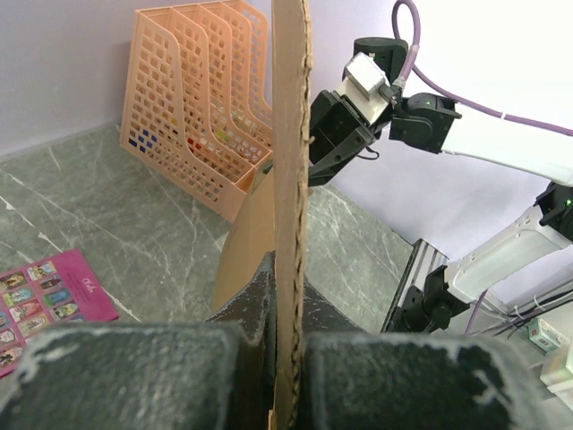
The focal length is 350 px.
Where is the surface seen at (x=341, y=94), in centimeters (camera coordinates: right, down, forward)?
(6.5, -14.4, 40.9)

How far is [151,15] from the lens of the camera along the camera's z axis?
1.863 ft

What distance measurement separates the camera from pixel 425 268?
874mm

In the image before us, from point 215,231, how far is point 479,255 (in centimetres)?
46.8

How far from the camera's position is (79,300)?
49.0 cm

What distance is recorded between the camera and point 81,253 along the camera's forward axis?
21.24 inches

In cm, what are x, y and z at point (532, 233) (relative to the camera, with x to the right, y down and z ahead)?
(35.5, 2.3, 50.0)

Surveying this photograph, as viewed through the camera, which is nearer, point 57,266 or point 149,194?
point 57,266

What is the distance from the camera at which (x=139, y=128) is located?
675 millimetres

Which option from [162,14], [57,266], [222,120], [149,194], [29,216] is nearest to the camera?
[57,266]

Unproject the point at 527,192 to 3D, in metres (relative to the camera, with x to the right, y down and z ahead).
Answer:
(0.540, -0.057, 0.774)

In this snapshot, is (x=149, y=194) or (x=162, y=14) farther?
(x=149, y=194)

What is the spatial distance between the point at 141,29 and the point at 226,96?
22.2 cm

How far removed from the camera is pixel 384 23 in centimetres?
75.1

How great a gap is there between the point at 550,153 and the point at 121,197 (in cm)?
66.5

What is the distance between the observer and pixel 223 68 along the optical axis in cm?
70.9

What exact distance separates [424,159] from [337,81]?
11.19 inches

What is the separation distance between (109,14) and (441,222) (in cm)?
85.0

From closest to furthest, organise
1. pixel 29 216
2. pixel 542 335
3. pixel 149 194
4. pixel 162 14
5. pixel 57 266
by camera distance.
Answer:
pixel 57 266, pixel 29 216, pixel 162 14, pixel 149 194, pixel 542 335

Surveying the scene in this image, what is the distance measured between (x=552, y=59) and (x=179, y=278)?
790mm

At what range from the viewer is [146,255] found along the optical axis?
1.916ft

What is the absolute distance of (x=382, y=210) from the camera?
0.963 meters
